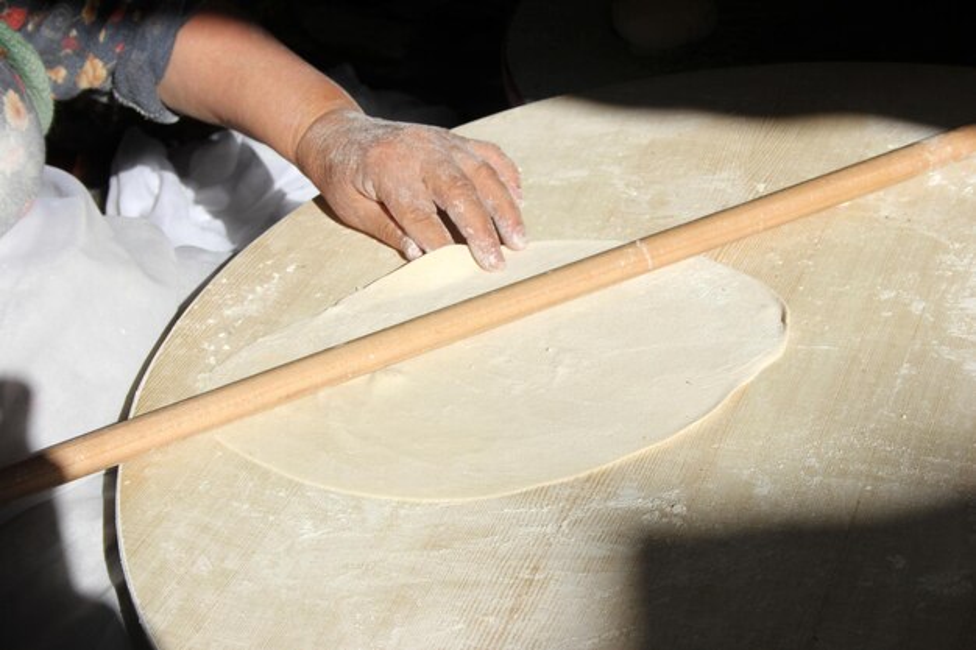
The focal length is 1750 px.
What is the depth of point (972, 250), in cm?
124.8
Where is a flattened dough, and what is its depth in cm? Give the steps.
Pixel: (510, 377)
Edges: (220, 434), (781, 326)
Apparent size = √((781 − 220)² + (434 − 326)²) = 571 px
Actual size ≈ 39.0 cm
Distance from the camera = focal length × actual size ÷ apparent size = 1750 × 39.0 ÷ 571 = 119.5 cm
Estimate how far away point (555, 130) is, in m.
1.442
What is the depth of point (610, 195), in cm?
135.6
